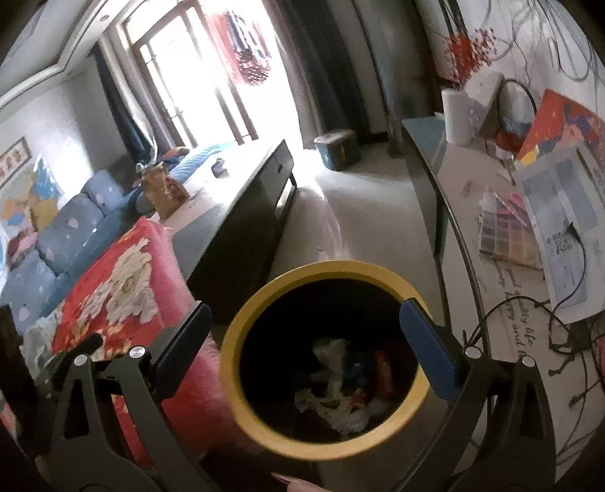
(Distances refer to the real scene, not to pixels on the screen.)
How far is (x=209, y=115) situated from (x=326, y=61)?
151.8 centimetres

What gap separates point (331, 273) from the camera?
337 mm

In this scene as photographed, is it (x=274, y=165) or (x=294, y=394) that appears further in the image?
(x=274, y=165)

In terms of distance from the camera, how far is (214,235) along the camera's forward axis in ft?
2.383

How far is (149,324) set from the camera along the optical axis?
0.277m

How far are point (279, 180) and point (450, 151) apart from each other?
3.161 feet

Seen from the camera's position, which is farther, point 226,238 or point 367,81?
point 367,81

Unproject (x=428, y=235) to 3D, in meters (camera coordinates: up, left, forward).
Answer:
(0.024, -0.532, 0.892)

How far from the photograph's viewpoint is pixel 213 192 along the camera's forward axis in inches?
40.66

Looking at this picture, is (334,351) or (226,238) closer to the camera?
(334,351)

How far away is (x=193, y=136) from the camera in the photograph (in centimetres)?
240.4

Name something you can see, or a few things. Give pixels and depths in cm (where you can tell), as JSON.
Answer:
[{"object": "glass-topped desk", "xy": [465, 212]}, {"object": "red floral blanket", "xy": [114, 288], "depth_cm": 39.3}, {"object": "colour-grid sheet", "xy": [507, 235]}, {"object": "white paper roll", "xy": [456, 117], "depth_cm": 58.3}, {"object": "long dark low cabinet", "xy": [242, 212], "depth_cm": 91.2}]

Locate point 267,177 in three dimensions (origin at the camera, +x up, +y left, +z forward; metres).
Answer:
(0.332, 0.184, 1.184)

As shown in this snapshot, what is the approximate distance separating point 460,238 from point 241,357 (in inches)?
17.24

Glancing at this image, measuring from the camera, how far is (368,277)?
31.0 centimetres

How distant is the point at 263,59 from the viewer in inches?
80.85

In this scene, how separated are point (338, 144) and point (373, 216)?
682 mm

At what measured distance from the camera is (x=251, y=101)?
2.289 m
